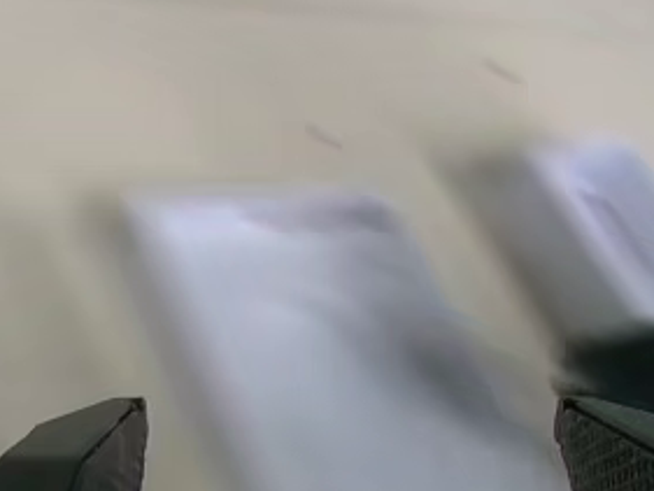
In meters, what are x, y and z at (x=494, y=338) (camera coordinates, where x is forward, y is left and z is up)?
(0.305, -0.055, -0.031)

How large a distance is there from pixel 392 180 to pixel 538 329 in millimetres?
75

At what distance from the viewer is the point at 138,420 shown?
0.327ft

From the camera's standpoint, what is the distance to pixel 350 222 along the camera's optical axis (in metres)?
0.290

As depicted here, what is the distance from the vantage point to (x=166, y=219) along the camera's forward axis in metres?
0.237

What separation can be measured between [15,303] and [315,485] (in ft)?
0.268

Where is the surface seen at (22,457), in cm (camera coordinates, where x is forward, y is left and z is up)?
(7.7, 2.6, -1.8)

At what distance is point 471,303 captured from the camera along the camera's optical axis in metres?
0.310

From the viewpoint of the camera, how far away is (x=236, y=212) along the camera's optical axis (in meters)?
0.256

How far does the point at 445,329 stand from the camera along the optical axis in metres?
0.289

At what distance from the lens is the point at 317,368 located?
9.49 inches

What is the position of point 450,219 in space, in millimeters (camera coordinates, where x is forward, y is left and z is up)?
(334, -44, 9)

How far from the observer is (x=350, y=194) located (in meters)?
0.301

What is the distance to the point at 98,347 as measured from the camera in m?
0.199
